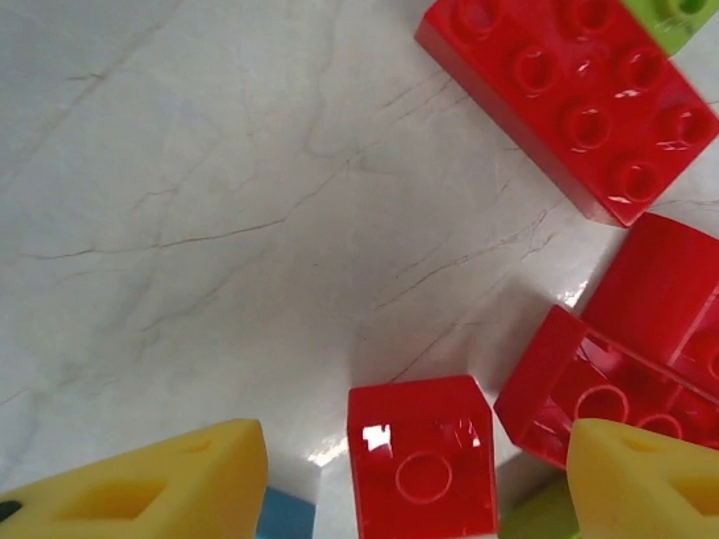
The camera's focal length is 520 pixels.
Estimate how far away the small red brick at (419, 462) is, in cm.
11.6
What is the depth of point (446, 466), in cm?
11.5
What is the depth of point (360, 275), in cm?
12.8
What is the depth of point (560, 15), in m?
0.104
